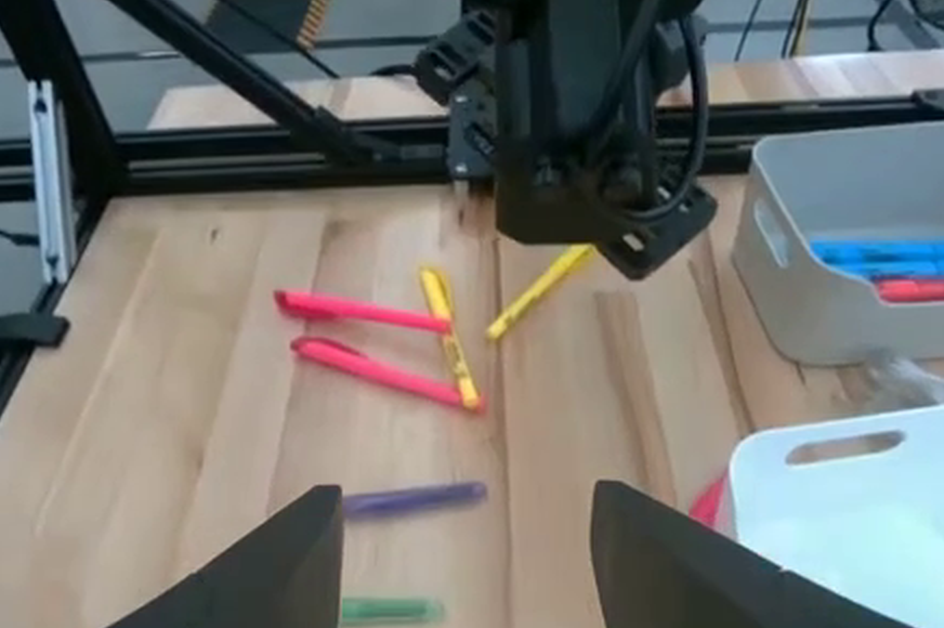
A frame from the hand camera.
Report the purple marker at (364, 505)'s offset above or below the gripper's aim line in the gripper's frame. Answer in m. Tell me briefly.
Go 0.144 m down.

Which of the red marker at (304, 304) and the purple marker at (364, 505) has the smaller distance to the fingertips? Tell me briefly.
The purple marker is the nearer one.

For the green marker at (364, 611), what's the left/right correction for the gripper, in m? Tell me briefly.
Roughly 0.031 m left for the green marker at (364, 611).

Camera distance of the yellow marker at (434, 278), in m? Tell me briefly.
Roughly 0.503 m.

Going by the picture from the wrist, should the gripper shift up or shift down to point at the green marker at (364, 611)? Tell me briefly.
Shift down.

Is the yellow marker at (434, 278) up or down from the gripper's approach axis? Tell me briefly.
It's down.

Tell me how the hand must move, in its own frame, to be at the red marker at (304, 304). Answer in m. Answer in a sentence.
Move the gripper 0.082 m left, 0.060 m down and 0.389 m forward.

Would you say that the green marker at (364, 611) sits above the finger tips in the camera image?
No.

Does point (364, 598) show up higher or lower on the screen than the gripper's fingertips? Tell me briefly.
In the image, point (364, 598) appears lower than the gripper's fingertips.

